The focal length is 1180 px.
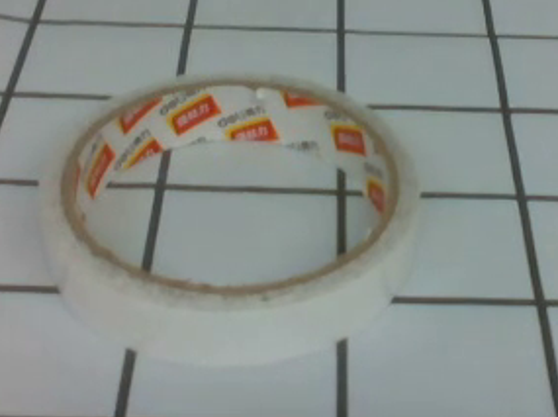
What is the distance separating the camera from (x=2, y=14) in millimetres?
400

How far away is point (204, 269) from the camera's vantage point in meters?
0.315

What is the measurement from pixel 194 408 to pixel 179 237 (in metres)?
0.060

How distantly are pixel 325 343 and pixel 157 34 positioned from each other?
0.147 m

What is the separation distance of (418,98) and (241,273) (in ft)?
0.314

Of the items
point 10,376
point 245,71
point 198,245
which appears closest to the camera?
point 10,376

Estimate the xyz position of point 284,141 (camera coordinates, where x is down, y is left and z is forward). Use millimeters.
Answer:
(-20, -2, 353)

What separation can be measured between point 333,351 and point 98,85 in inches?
5.10

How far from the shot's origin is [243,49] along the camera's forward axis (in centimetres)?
39.1

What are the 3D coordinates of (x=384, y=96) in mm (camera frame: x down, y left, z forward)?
(-36, -34, 374)

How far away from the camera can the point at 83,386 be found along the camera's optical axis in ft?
0.929

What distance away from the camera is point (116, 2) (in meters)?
0.408

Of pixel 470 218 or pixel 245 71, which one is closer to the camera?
pixel 470 218

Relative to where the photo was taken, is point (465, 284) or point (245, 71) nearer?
point (465, 284)

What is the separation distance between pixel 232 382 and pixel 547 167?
0.125m

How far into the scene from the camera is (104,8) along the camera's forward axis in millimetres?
405

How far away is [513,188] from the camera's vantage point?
13.47 inches

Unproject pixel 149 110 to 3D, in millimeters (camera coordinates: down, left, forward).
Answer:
(-29, 38, 345)

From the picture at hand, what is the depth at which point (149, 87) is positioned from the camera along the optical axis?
350 mm

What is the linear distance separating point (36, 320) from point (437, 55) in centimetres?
16.7

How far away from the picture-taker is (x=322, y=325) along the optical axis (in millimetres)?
290

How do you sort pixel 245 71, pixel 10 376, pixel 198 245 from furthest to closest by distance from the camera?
pixel 245 71 > pixel 198 245 > pixel 10 376

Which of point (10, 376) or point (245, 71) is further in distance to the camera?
point (245, 71)
